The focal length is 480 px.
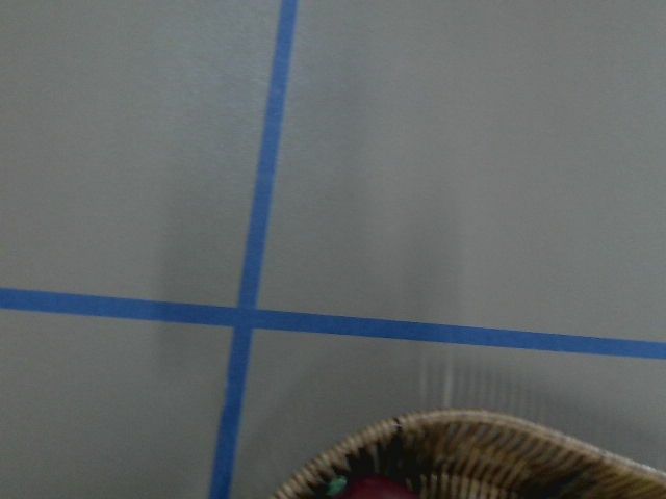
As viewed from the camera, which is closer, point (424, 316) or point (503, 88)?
point (424, 316)

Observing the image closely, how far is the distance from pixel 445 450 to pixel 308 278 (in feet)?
0.36

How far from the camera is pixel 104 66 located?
26.3cm

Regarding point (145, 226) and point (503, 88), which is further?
point (503, 88)

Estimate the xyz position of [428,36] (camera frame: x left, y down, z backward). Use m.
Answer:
(-0.060, -0.134, -0.304)

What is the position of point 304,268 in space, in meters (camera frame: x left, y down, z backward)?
(0.016, 0.011, -0.262)

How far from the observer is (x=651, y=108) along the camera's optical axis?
12.82 inches

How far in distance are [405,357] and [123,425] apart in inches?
5.78

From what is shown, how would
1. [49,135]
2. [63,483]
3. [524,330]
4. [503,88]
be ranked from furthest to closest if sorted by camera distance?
[503,88] > [524,330] > [49,135] > [63,483]

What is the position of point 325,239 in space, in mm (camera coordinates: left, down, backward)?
(5, -5, -267)

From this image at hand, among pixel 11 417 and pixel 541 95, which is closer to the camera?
pixel 11 417

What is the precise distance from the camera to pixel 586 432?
0.897 feet

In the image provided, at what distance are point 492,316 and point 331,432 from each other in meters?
0.11

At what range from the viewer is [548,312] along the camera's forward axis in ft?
0.93

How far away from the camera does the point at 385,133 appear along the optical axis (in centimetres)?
28.6

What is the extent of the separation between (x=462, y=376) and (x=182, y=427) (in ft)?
0.49

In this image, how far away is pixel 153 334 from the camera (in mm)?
242

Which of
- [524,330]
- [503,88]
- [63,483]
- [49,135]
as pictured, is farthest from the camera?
[503,88]

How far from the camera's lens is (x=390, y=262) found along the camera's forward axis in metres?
0.27

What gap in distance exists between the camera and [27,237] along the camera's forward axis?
24.0 cm

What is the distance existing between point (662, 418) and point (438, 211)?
0.18 metres

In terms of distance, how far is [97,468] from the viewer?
0.744 feet

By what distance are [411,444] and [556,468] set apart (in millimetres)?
74
